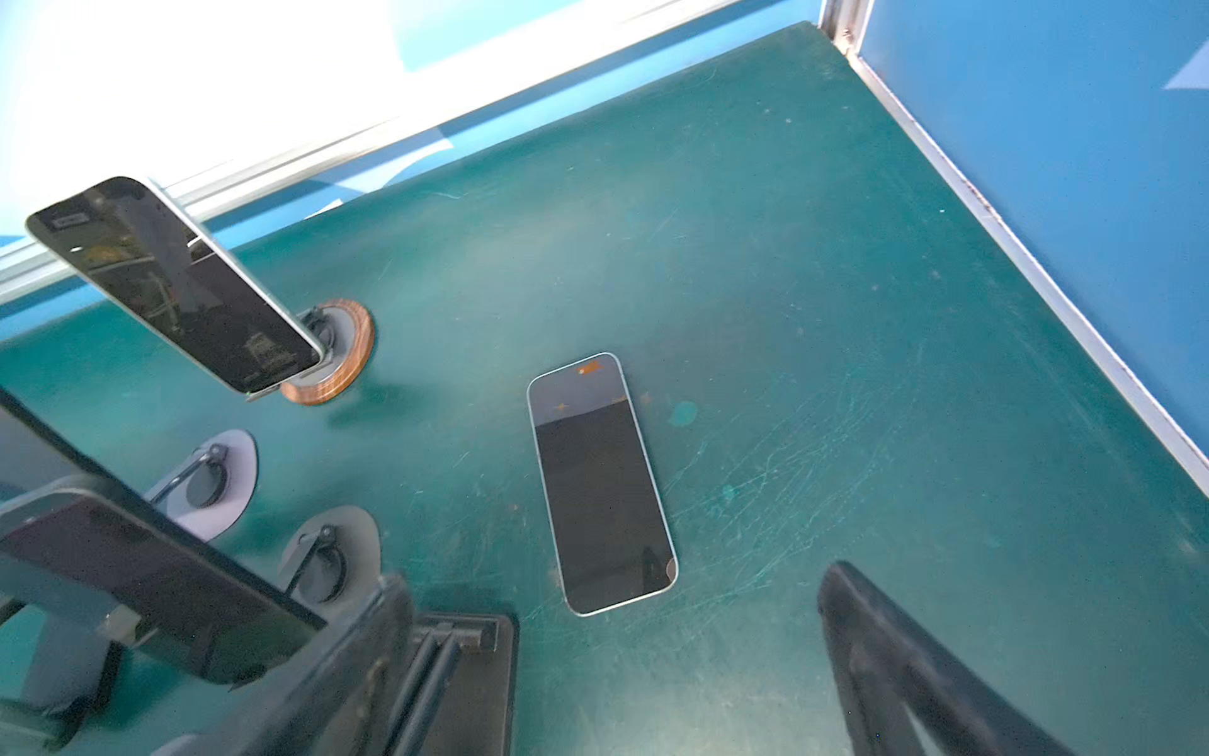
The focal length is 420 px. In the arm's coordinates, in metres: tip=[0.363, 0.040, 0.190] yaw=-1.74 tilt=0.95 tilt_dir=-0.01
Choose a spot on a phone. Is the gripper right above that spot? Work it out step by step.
Phone: at (602, 484)
Going straight down, the gripper lands at: (668, 579)
Offset right in the picture ≈ -0.039 m
Offset up in the picture ≈ 0.052 m
Picture right, in the arm's axes = (cos(yaw), sin(yaw)) = (cos(-1.74), sin(-1.74)) = (-0.168, -0.986)
Picture up, in the arm's axes = (-sin(yaw), cos(yaw)) = (0.986, -0.168)
Move = offset right × picture right + offset up × picture up = -0.039 × (-0.168, -0.986) + 0.052 × (0.986, -0.168) = (0.058, 0.030) m
Goal = tip + move = (0.363, 0.040) + (0.058, 0.030) = (0.421, 0.070) m
Distance to move = √(0.058² + 0.030²) = 0.065 m
Lined up (within 0.02 m)? 0.065 ≥ 0.02, so no
